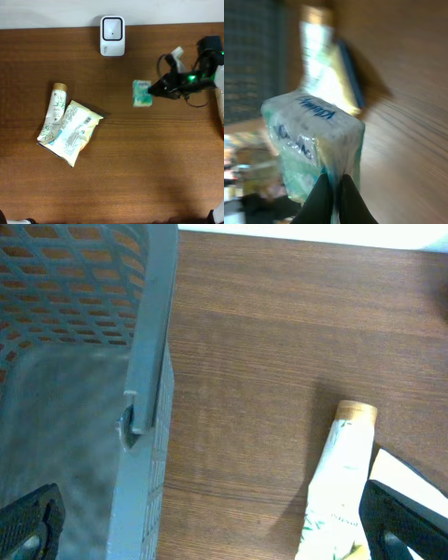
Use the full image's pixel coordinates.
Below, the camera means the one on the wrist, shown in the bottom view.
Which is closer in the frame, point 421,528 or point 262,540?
point 421,528

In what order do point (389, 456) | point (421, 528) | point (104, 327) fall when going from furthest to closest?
point (389, 456) → point (104, 327) → point (421, 528)

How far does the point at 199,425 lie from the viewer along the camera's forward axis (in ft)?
1.418

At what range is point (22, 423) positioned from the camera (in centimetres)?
39.4

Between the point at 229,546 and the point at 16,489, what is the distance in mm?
282

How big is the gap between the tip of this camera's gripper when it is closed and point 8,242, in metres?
0.291

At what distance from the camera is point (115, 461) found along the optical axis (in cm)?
38.3

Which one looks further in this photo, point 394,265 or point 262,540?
point 394,265

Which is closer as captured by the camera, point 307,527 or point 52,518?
point 52,518

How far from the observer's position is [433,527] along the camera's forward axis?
6.9 centimetres

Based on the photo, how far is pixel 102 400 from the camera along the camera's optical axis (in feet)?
1.313

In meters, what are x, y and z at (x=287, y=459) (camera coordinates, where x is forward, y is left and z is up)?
(0.419, -0.087, -0.093)

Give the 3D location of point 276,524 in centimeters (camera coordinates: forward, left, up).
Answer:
(39.9, -6.9, -17.4)

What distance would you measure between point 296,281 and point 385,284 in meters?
0.140

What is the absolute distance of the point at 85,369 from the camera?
0.411 m

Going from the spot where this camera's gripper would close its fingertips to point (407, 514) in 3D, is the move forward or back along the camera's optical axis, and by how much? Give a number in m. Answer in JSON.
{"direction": "back", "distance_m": 0.019}

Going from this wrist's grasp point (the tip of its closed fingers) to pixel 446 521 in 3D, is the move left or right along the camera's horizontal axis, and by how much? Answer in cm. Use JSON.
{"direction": "right", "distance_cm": 5.5}

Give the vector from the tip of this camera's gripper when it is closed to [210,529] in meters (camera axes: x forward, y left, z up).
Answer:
(0.303, 0.014, -0.148)

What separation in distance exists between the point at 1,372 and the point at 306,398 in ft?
1.382

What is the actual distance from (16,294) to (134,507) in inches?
11.59

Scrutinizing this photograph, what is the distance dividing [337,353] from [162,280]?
14.02 inches

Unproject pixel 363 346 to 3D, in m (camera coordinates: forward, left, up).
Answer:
(0.458, -0.208, 0.069)

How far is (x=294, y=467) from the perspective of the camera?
41.6 cm

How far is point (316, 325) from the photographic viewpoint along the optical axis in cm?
46.7

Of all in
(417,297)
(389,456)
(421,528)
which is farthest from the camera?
(417,297)

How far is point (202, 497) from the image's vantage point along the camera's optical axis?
1.340ft
